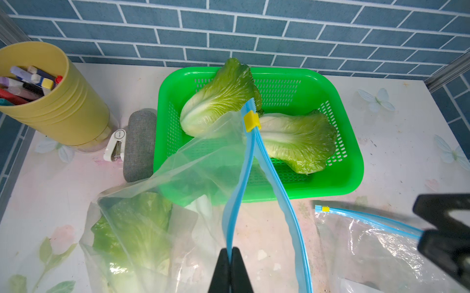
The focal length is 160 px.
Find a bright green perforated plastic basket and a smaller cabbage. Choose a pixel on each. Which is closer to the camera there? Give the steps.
Bright green perforated plastic basket: at (296, 90), depth ~ 38.5 cm
Smaller cabbage: at (299, 138), depth ~ 30.7 cm
Comparison: 30.7 < 38.5
Closer: smaller cabbage
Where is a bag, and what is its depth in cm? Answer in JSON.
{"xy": [374, 260], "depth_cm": 34.5}
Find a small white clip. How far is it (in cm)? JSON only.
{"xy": [116, 144], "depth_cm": 35.0}
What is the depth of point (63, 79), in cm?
23.3
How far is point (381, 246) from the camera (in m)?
0.35
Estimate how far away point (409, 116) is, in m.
0.50
